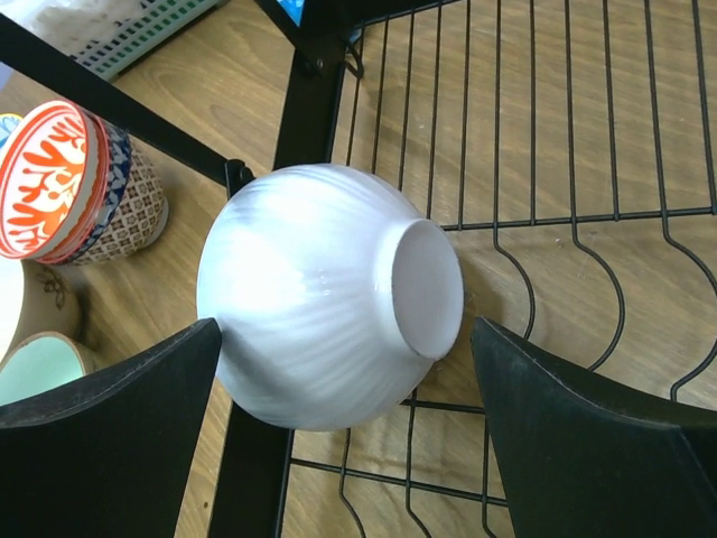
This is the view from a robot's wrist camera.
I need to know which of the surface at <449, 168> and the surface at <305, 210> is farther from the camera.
the surface at <449, 168>
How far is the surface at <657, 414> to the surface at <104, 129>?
34.0 centimetres
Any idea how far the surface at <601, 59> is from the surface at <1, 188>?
41.7 centimetres
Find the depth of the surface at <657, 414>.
6.9 centimetres
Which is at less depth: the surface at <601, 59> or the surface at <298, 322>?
the surface at <298, 322>
